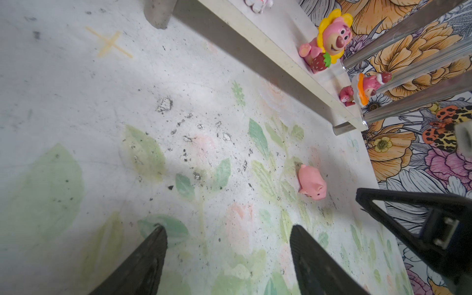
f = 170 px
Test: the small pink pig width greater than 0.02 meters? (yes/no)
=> yes
